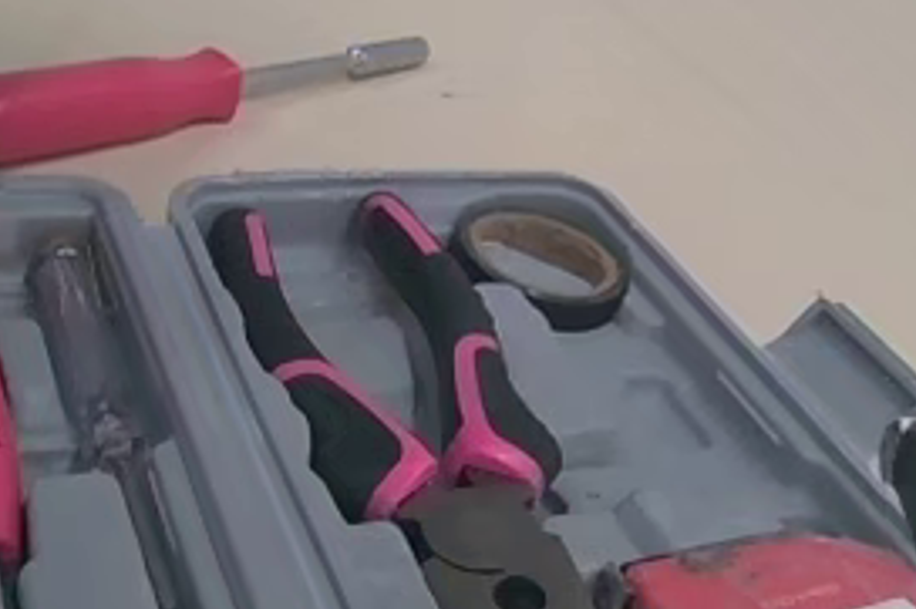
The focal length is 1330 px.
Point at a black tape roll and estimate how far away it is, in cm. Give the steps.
Pixel: (493, 237)
Opposite edges: (467, 213), (617, 304)
Apparent size = √((617 − 467)² + (304 − 213)²) = 175 px
Actual size ≈ 4.5 cm
Depth = focal length × actual size / apparent size = 1330 × 4.5 / 175 = 34.2 cm
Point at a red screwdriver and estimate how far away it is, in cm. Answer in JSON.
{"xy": [52, 112], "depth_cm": 33.8}
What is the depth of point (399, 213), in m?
0.313
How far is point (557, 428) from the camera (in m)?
0.269
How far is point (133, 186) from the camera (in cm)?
34.0
